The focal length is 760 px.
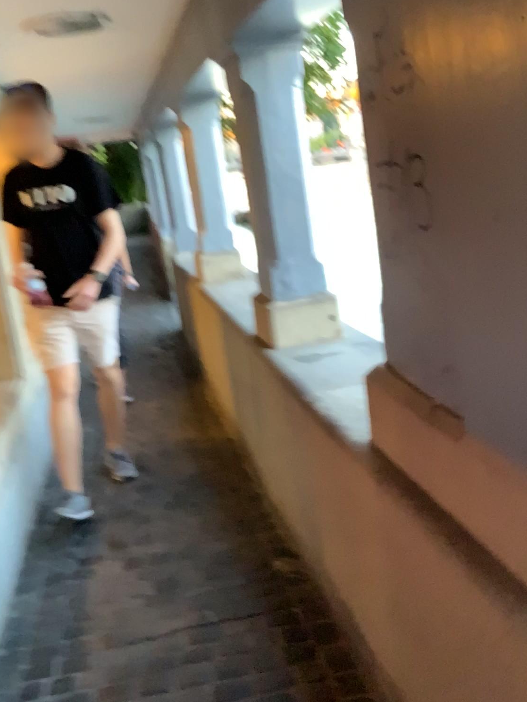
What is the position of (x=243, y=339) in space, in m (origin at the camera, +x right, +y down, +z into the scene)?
(-0.09, -0.05, 3.27)

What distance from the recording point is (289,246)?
9.34ft

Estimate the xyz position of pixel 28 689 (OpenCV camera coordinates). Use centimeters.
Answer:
(-67, 96, 217)

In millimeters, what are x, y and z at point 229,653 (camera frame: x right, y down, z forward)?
(-98, 874, 2220)

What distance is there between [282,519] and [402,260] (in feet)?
5.18

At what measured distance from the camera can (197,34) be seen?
3005 mm

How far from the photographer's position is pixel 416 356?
1529 millimetres

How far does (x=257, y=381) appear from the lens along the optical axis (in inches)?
119

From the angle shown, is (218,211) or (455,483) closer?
(455,483)

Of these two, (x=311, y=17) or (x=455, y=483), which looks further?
(x=311, y=17)

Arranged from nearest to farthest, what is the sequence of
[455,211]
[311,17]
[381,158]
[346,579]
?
1. [455,211]
2. [381,158]
3. [346,579]
4. [311,17]

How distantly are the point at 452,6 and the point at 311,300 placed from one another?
1.83m

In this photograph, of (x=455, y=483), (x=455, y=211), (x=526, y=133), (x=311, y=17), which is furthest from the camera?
(x=311, y=17)

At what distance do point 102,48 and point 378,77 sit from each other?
290cm

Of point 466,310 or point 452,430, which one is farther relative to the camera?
point 452,430

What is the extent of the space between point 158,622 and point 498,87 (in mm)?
1974

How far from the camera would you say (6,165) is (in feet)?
12.3

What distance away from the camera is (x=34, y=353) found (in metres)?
3.33

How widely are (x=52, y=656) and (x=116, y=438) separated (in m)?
1.62

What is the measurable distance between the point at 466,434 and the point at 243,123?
1.72 metres

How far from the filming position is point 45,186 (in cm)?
321

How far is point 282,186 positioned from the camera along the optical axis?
2.78 metres

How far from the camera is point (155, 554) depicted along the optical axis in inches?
112
